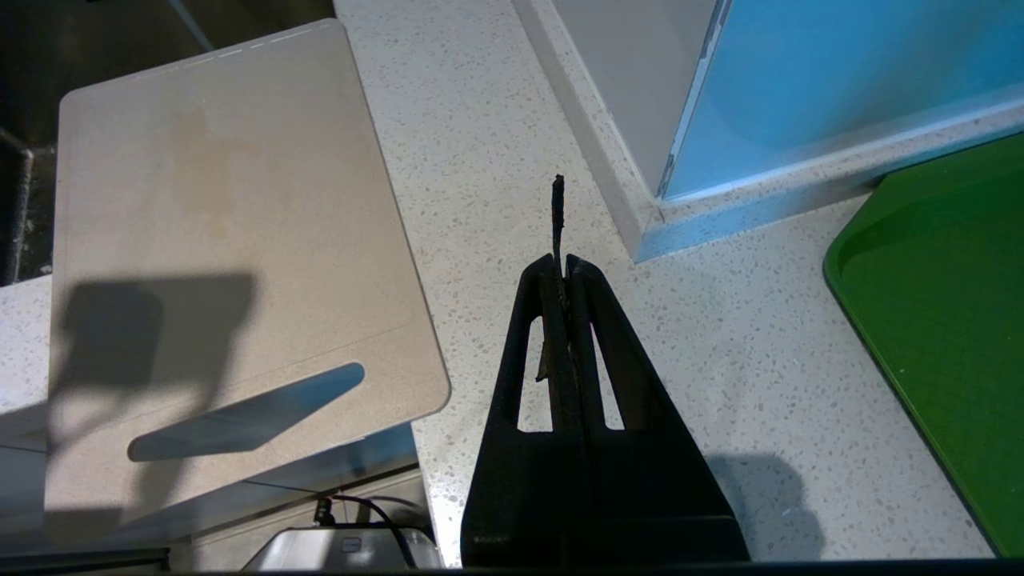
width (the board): 0.26 m.
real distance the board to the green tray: 0.52 m.
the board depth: 0.39 m.
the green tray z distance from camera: 0.34 m.
